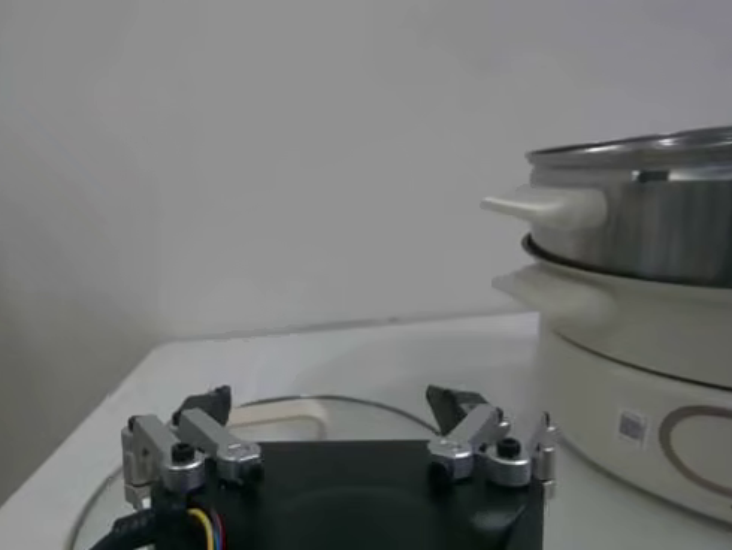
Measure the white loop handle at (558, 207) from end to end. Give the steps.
Actual size ≈ 8.2 cm
Opposite edges: (481, 204), (605, 210)
Size in the image = √((605 - 481)² + (210 - 204)²) = 124 px
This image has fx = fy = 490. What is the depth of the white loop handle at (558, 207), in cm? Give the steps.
Depth = focal length · actual size / size in the image = 490 · 8.2 / 124 = 32.4 cm
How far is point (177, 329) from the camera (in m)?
0.719
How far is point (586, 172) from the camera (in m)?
0.300
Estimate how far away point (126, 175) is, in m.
0.668
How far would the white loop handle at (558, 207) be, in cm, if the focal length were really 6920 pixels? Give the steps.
Depth = focal length · actual size / size in the image = 6920 · 8.2 / 124 = 457.6 cm
